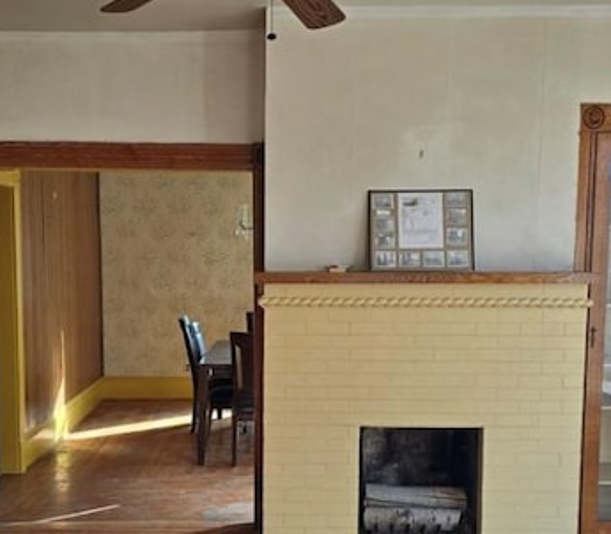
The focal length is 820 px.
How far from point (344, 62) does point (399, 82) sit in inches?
10.5

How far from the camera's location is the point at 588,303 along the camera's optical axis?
3641mm

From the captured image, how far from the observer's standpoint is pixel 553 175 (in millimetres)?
3830

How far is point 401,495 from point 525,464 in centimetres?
61

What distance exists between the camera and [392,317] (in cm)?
369

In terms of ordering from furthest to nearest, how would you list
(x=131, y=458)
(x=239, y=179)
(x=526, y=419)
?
(x=239, y=179)
(x=131, y=458)
(x=526, y=419)

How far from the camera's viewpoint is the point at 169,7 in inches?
152

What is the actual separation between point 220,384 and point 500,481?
107 inches

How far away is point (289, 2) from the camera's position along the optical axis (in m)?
2.64

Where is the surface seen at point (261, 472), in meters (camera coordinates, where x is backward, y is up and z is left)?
(-3.99, -1.02, 0.22)

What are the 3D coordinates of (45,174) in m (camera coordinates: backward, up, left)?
(-6.56, 0.69, 1.98)

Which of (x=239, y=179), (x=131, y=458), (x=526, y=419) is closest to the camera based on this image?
(x=526, y=419)

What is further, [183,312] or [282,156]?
[183,312]

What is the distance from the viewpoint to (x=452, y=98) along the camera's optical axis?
3860mm

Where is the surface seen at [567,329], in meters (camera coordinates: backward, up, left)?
(-3.64, -0.28, -1.19)

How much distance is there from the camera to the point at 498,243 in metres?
3.84

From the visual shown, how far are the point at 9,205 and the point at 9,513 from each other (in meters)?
1.98

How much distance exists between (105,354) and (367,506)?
5240 millimetres

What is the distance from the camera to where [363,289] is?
12.1 ft

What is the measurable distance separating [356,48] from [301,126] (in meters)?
0.44

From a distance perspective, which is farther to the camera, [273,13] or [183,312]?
[183,312]

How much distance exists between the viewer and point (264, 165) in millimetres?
3987
